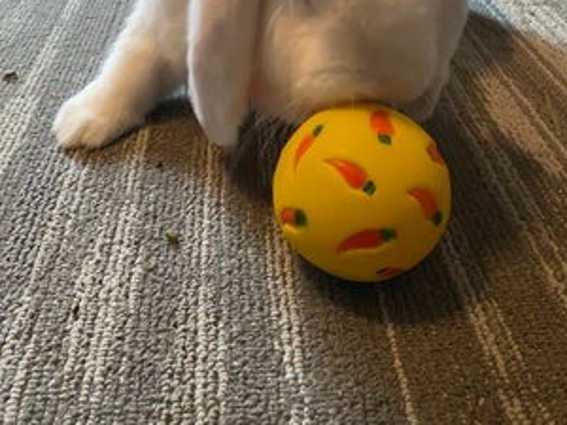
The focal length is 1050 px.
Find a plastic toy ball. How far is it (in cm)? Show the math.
Position in the image: (361, 191)
Endpoints: (292, 136), (431, 248)
Span in pixels = √((431 - 292)² + (248 - 136)²) = 179 px
True span ≈ 7.5 cm
Depth = focal length · true span / span in pixels = 1050 · 7.5 / 179 = 44.0 cm
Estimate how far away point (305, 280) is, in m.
0.473
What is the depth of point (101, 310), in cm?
45.9
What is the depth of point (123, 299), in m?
0.464
